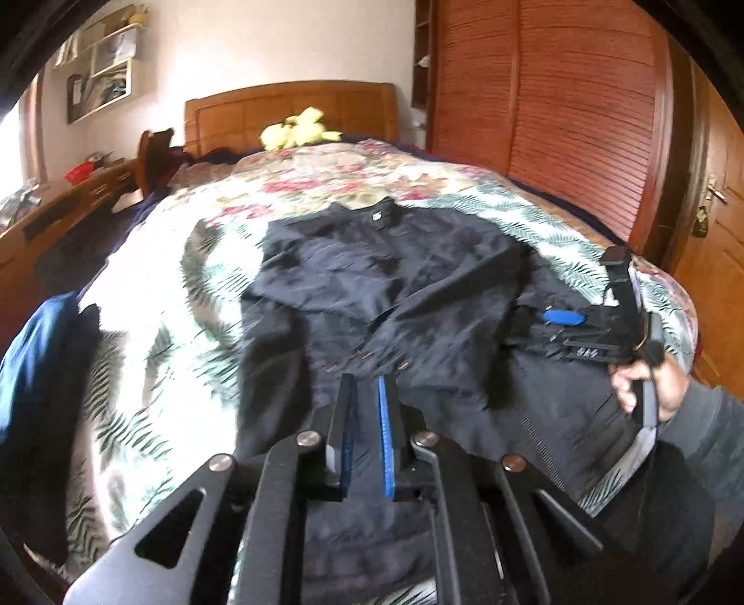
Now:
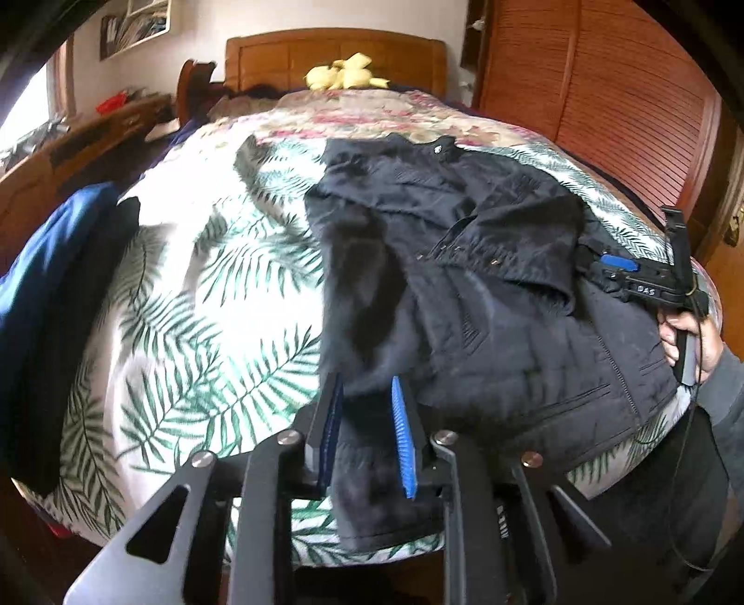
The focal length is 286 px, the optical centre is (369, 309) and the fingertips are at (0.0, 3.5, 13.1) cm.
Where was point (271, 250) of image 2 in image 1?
[206, 370]
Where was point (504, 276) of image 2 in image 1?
[411, 381]
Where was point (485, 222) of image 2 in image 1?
[403, 315]
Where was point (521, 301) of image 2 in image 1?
[427, 406]
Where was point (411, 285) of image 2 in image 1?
[316, 405]
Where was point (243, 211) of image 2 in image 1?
[185, 322]
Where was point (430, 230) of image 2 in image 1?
[351, 328]
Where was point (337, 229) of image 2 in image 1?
[256, 350]
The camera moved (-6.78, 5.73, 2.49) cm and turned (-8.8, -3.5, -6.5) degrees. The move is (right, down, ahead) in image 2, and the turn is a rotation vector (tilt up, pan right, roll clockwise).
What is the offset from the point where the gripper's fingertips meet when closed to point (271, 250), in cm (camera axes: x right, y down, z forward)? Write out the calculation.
In image 1: (206, 370)
Lens distortion: too large to triangulate
Depth by eye: about 24.3 cm
Right of the camera: about -8.9 cm
Down from the camera: about -5.3 cm
From the fingertips = (right, down, depth) - fingertips = (-8.9, -5.3, 24.3) - (0.0, 3.5, 13.1) = (-8.9, -8.8, 11.2) cm
Between the fingers? no
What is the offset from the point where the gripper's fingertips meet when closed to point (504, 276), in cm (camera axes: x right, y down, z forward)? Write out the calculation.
In image 1: (411, 381)
Lens distortion: too large to triangulate
Depth by eye: about 22.3 cm
Right of the camera: about 11.5 cm
Down from the camera: about -2.8 cm
From the fingertips = (right, down, depth) - fingertips = (11.5, -2.8, 22.3) - (0.0, 3.5, 13.1) = (11.5, -6.3, 9.2) cm
Between the fingers? no
